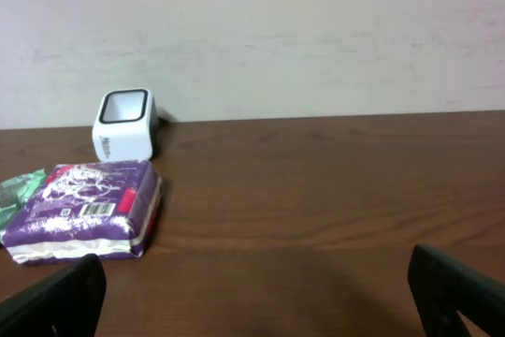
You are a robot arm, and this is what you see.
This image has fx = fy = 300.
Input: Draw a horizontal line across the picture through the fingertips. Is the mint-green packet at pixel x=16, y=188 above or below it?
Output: Above.
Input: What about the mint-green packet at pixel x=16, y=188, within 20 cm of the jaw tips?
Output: No.
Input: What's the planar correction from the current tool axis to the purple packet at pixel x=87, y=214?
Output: Left 16.0 cm, down 9.4 cm.
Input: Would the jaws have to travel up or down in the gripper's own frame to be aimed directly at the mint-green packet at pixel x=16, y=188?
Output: Down.
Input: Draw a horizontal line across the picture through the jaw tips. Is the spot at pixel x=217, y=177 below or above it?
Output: Above.
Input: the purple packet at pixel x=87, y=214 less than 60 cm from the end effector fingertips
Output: Yes.
